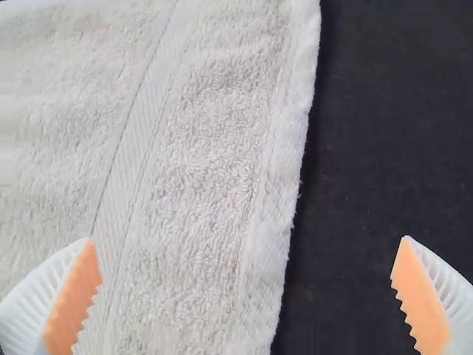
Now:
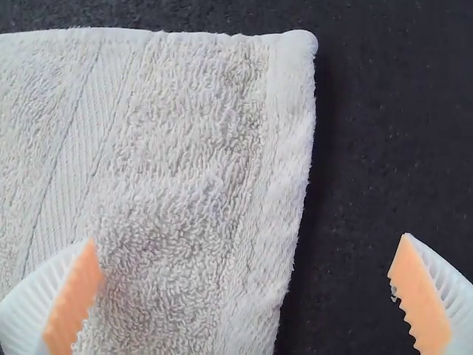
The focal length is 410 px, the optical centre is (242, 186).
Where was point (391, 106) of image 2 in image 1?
[367, 22]
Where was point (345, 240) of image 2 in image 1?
[344, 86]
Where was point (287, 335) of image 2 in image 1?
[312, 138]
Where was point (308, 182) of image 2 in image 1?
[318, 56]
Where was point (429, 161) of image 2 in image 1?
[393, 49]
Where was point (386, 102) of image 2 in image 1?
[364, 19]
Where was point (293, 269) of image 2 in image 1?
[313, 100]
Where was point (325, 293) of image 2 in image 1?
[334, 114]
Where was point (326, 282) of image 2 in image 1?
[334, 108]
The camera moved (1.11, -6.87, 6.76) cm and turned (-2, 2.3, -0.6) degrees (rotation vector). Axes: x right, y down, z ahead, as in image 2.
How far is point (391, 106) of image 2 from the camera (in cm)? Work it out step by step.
Same point in image 1: (367, 22)
Lens distortion: too large to triangulate
Depth by eye ≈ 12.6 cm
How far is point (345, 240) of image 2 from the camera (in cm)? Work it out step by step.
Same point in image 1: (344, 86)
Lens distortion: too large to triangulate
Depth by eye ≈ 11.5 cm
